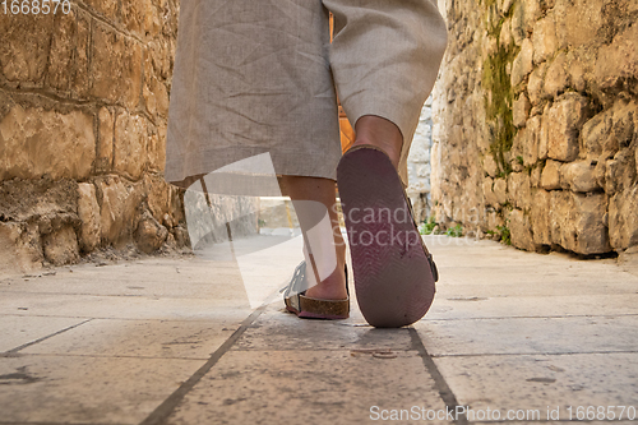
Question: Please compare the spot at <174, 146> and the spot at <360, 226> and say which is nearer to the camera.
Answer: The spot at <360, 226>.

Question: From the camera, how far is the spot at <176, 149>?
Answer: 1.145 m.

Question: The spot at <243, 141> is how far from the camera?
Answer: 1.053 m.

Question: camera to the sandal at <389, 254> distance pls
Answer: 0.930 m.

